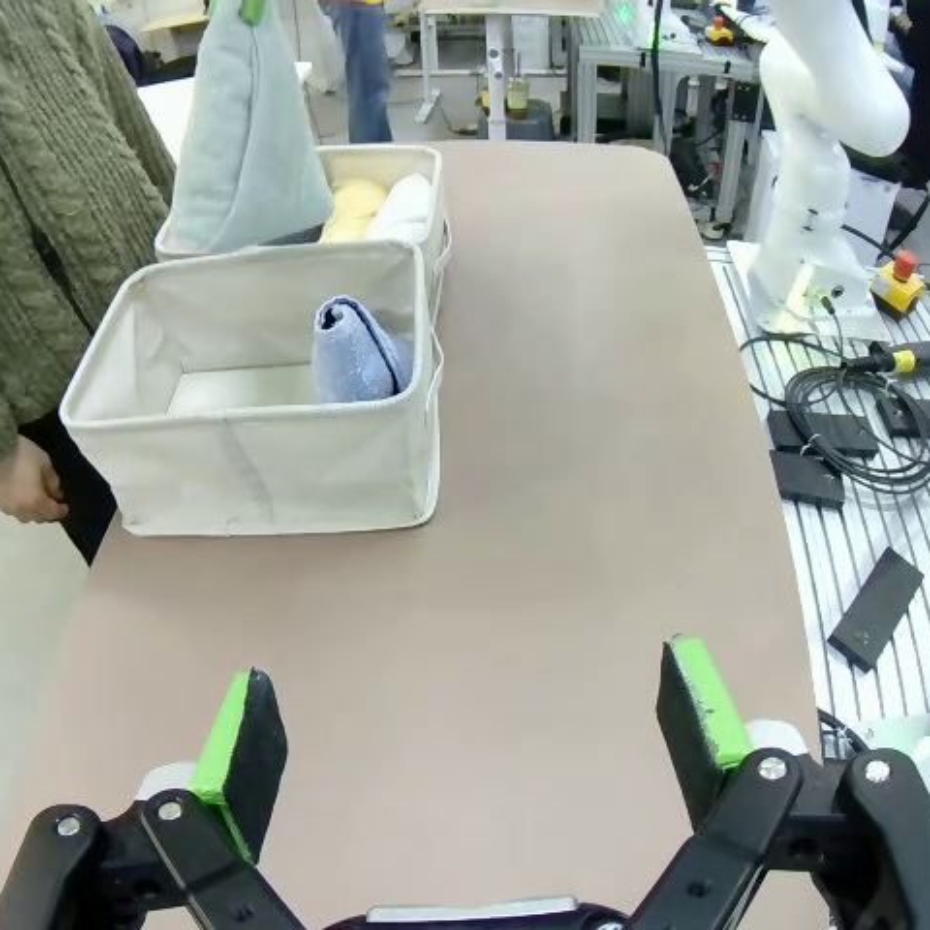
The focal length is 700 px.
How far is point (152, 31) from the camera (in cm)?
343.6
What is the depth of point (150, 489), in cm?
55.4
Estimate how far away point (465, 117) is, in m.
3.214
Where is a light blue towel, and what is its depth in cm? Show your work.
Position in the image: (361, 363)
Edge pixels: (362, 307), (362, 400)
Span in the image = 400 - 307 = 93 px
Real span ≈ 6.6 cm
Distance from the camera = focal length · real span / span in the image = 700 · 6.6 / 93 = 49.7 cm
